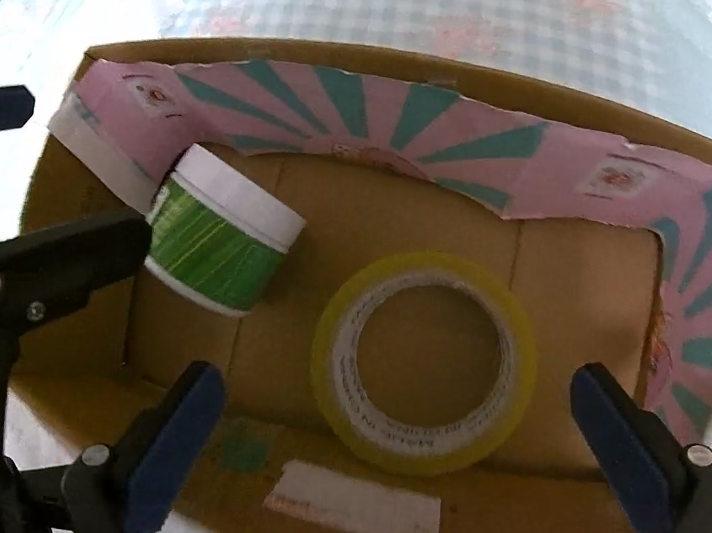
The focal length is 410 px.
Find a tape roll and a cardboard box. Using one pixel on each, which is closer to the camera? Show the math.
Tape roll: at (409, 449), depth: about 16.3 cm
Cardboard box: at (536, 531), depth: about 12.8 cm
Compare the depths: 12.8 < 16.3
Closer to the camera: cardboard box
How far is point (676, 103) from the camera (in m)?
0.205
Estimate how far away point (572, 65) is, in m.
0.216
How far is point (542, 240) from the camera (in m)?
0.200
